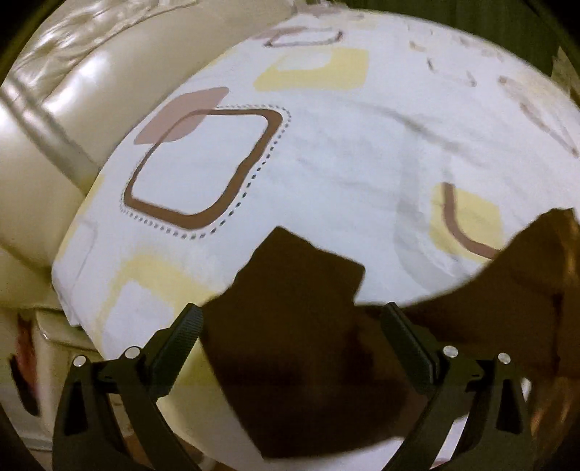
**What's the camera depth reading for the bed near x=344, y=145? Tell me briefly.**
8.6in, roughly.

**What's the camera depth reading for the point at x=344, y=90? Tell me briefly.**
10.5in, roughly.

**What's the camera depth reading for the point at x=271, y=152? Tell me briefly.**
9.2in, roughly.

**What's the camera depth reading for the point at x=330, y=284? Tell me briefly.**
6.2in, roughly.

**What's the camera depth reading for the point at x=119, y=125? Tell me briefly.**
13.2in, roughly.

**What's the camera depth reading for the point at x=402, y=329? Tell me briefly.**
3.4in, roughly.

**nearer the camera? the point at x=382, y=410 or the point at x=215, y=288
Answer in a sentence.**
I'd say the point at x=382, y=410.

